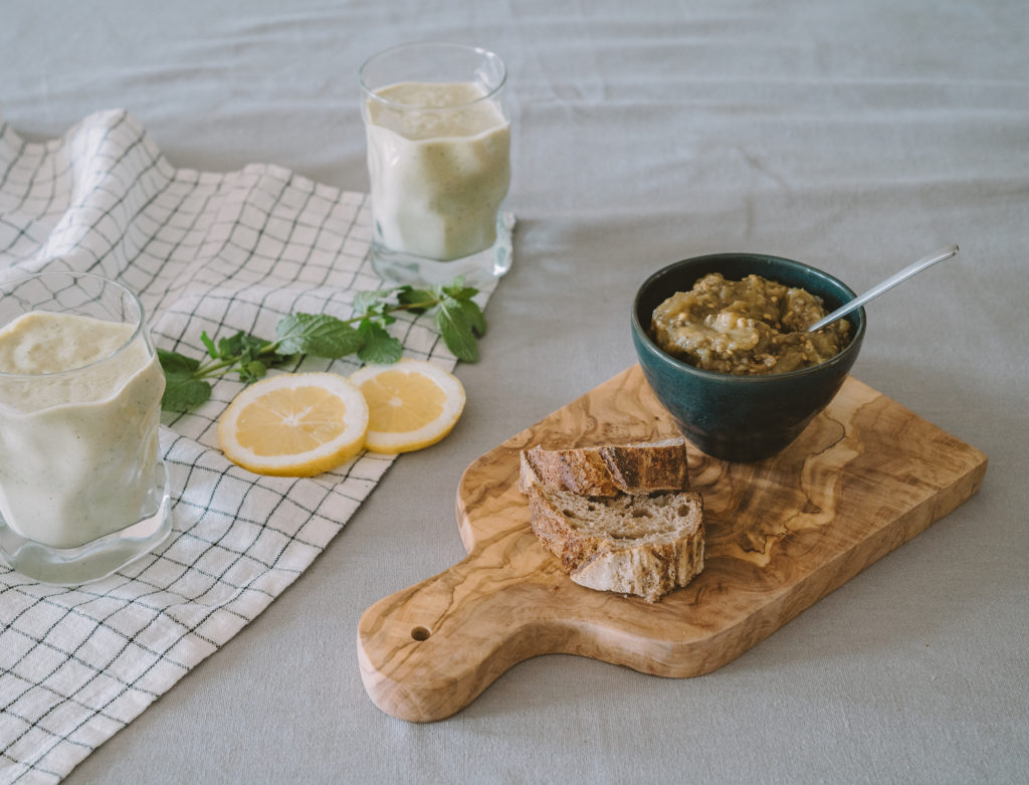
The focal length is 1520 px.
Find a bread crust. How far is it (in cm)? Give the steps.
Location: (609, 469)
Edges: (521, 471), (687, 467)
Size in the image = √((687 - 521)² + (471 - 467)²) = 166 px
Real size ≈ 6.4 cm
Distance = focal length · real size / size in the image = 1520 · 6.4 / 166 = 58.6 cm
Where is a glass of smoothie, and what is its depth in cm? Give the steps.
Location: (436, 163)
Edges: (430, 43), (442, 281)
Size in the image = √((442 - 430)² + (281 - 43)²) = 238 px
Real size ≈ 11.3 cm
Distance = focal length · real size / size in the image = 1520 · 11.3 / 238 = 72.2 cm
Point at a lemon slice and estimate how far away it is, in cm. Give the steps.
Location: (294, 425)
Edges: (218, 436), (368, 412)
Size in the image = √((368 - 218)² + (436 - 412)²) = 152 px
Real size ≈ 6.3 cm
Distance = focal length · real size / size in the image = 1520 · 6.3 / 152 = 63.0 cm
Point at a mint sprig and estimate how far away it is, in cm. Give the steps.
Location: (328, 340)
Edges: (167, 377), (475, 306)
Size in the image = √((475 - 167)² + (377 - 306)²) = 316 px
Real size ≈ 14.2 cm
Distance = focal length · real size / size in the image = 1520 · 14.2 / 316 = 68.3 cm
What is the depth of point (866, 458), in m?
0.62
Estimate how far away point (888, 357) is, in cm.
69.7
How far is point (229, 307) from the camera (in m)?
0.71
